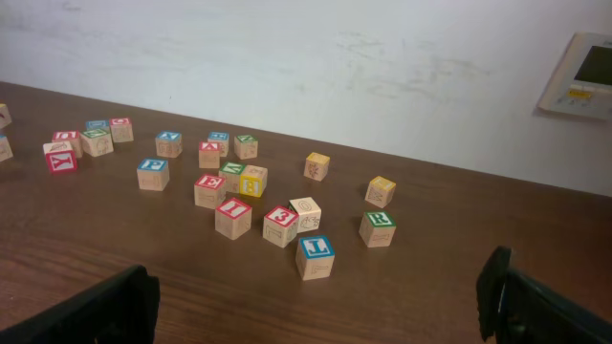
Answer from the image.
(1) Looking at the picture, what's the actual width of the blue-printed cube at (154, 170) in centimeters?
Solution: 3.8cm
